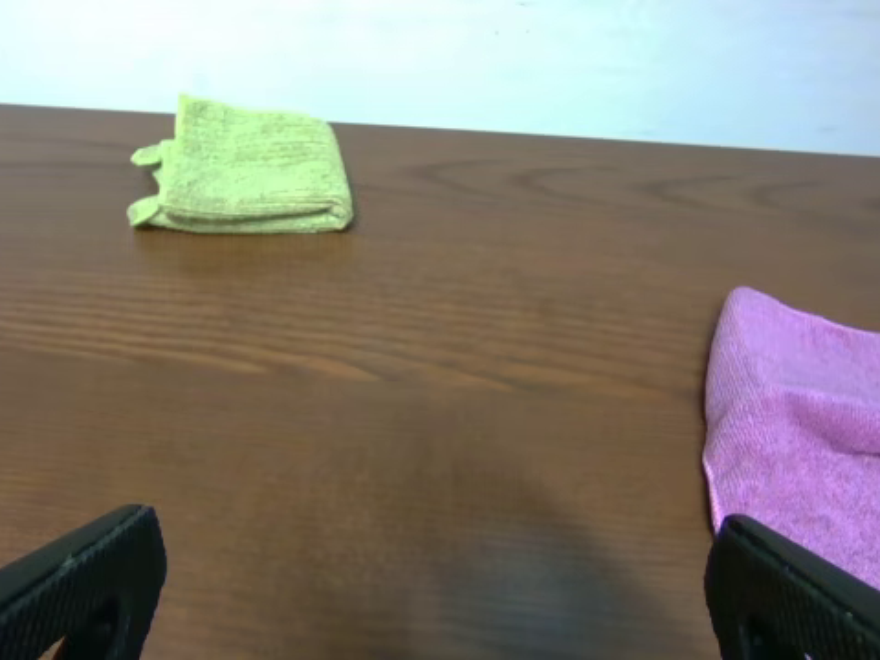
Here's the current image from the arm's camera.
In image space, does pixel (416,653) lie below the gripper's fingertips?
yes

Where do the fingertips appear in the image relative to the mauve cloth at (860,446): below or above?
below

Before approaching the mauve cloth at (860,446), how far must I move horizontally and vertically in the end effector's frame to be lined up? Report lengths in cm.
right by 22.1 centimeters and down by 11.4 centimeters

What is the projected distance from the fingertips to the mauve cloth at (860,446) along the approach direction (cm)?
17.6 centimeters

